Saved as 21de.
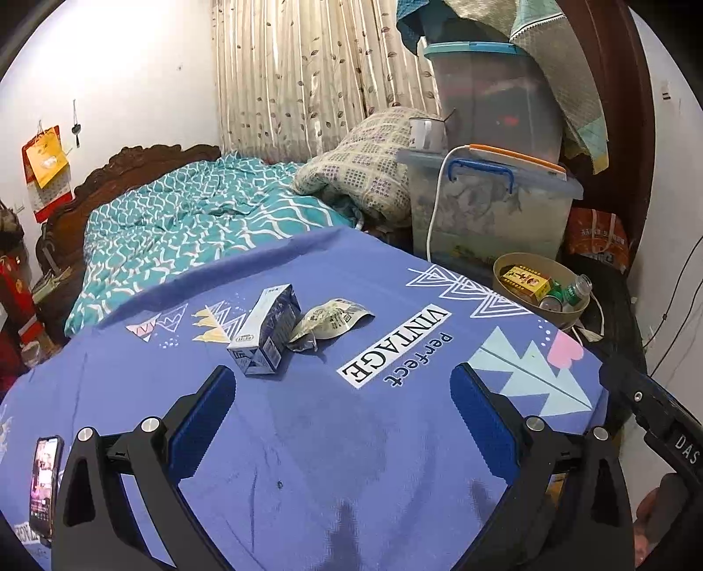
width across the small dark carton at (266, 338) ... 0.056 metres
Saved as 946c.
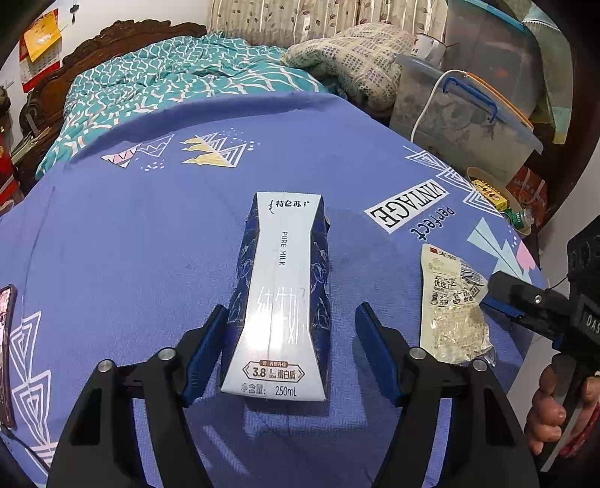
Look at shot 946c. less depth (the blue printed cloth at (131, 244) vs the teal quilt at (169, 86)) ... the blue printed cloth
